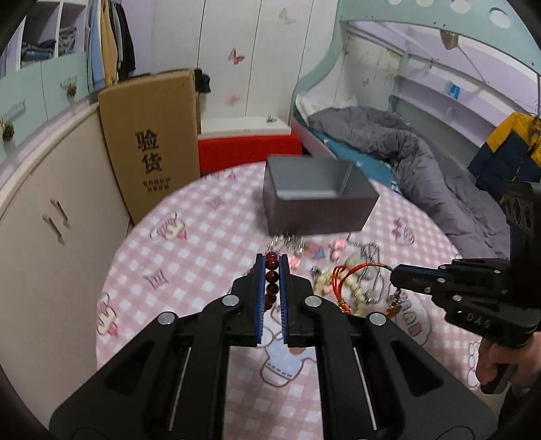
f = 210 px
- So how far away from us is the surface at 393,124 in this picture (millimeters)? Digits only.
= 1340
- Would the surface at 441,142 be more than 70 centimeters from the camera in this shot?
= Yes.
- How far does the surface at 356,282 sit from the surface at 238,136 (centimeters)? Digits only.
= 126.1
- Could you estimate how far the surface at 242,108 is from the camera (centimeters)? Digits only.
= 149.0
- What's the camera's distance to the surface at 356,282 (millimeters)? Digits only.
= 229
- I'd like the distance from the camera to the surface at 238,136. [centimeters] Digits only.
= 130.8
